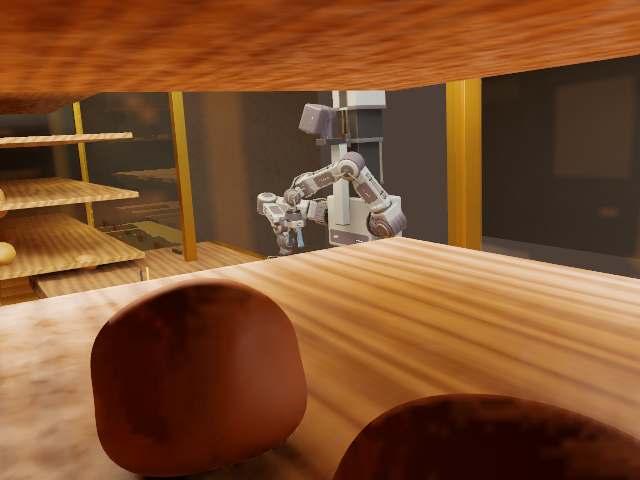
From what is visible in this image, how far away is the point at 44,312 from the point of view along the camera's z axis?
82.3cm

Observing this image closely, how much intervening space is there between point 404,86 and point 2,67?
0.734 m

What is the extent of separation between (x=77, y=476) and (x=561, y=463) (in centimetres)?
35.4

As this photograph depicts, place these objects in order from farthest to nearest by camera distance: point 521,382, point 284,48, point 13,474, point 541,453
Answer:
point 284,48 > point 521,382 > point 13,474 > point 541,453

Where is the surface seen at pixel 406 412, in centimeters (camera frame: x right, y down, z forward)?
(3.3, 6.5, 22.0)

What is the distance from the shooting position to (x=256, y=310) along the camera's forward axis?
1.255 feet

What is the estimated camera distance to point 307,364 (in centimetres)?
58.4

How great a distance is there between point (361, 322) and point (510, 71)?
505mm

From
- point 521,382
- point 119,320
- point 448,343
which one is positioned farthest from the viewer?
point 448,343

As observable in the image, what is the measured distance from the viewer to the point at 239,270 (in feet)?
3.355

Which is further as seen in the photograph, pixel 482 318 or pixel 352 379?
pixel 482 318

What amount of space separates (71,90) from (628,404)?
2.670ft

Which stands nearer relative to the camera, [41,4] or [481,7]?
[41,4]

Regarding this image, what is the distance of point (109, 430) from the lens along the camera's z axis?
355 mm

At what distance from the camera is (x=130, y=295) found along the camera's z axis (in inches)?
35.10

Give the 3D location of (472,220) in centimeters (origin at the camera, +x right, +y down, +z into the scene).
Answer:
(37.9, -4.8, 143.9)

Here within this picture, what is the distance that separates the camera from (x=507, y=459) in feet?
0.571

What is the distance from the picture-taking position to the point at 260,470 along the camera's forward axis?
402 mm

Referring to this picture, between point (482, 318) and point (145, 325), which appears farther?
point (482, 318)

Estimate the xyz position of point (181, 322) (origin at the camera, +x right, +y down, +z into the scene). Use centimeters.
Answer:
(-8.5, 5.0, 35.4)

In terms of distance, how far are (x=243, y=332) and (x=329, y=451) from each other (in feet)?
0.410

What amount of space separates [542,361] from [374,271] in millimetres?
425

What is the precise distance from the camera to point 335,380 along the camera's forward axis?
543mm
